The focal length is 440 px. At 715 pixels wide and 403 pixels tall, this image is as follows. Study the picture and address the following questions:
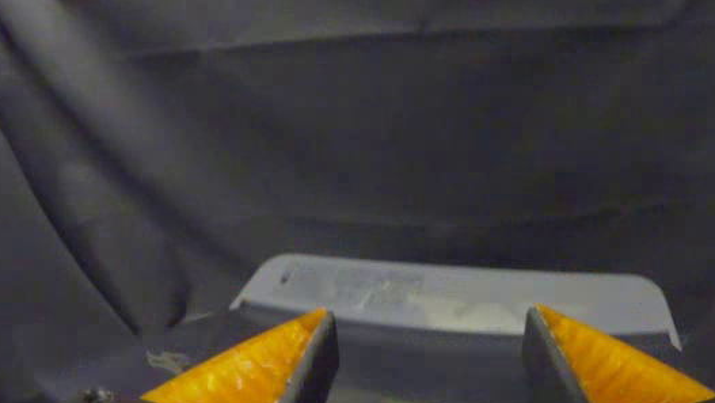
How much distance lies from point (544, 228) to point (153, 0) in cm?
70.2

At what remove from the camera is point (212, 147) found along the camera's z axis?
66.5 centimetres

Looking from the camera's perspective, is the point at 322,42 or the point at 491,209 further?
the point at 491,209

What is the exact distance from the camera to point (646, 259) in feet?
2.039

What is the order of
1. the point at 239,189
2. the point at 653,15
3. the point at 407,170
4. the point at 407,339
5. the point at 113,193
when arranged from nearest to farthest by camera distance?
the point at 407,339
the point at 653,15
the point at 407,170
the point at 239,189
the point at 113,193

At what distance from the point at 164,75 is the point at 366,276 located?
1.571 ft

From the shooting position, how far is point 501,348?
0.284 meters

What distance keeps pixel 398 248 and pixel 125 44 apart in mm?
586

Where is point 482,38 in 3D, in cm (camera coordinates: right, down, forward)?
(13.8, -21.2, 45.0)

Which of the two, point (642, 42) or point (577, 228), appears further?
point (577, 228)

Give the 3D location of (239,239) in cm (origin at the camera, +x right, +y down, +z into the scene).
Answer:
(-22.4, 8.6, 80.4)

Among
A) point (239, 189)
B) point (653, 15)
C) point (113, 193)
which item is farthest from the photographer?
point (113, 193)

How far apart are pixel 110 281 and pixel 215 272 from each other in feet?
1.071

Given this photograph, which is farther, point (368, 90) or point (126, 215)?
point (126, 215)

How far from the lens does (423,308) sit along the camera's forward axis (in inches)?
12.52

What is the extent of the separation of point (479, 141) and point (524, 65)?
13.2 cm

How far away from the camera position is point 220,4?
1.629ft

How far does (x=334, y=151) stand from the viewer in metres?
0.613

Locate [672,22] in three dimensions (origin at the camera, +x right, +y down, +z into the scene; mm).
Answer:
(364, -235, 371)

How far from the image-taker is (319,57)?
517 mm

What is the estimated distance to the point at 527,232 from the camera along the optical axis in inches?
25.03

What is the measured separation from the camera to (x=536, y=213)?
608 mm

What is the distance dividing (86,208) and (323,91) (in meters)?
0.674
